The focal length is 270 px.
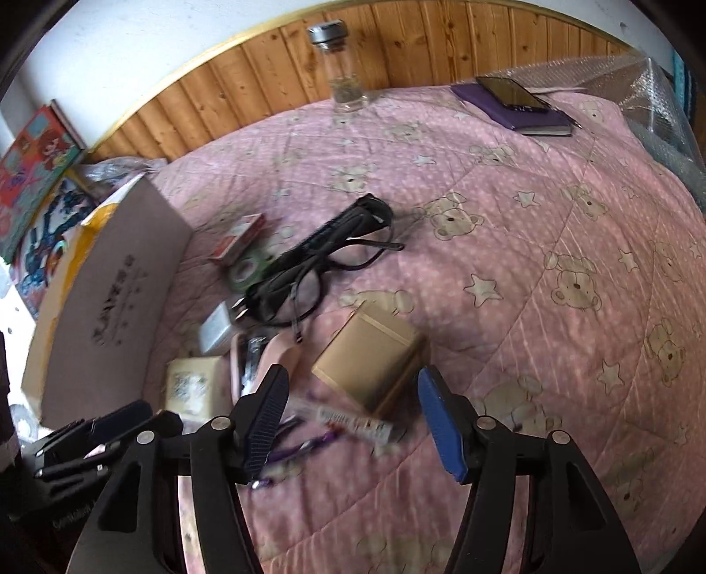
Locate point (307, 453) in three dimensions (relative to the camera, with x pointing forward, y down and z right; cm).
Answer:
(16.1, 10.4, -3.1)

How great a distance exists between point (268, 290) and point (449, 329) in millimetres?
142

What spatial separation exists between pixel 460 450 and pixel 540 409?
0.12 metres

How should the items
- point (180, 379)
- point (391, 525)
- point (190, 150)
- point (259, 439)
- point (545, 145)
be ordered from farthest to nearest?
point (190, 150) → point (545, 145) → point (180, 379) → point (391, 525) → point (259, 439)

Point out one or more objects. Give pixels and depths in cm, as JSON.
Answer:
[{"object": "pink quilted bear-print bedspread", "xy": [552, 212], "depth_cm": 20.6}, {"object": "smooth gold metal tin", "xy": [369, 358], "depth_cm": 14.1}]

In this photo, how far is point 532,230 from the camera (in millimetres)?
203

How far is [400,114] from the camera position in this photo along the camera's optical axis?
360 mm

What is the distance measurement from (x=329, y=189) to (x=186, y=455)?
0.29 m

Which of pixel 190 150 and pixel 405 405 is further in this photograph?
pixel 190 150

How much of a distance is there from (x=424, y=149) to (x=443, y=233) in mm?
150

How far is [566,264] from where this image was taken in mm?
178

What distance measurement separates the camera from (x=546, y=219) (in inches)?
8.05

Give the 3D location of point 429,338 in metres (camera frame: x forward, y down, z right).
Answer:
(0.182, 0.027, 0.053)

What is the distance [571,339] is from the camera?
0.493 ft

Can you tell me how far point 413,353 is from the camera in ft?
0.45

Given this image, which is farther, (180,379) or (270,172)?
(270,172)

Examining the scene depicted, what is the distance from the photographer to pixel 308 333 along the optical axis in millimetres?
208

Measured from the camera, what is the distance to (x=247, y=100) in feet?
1.52
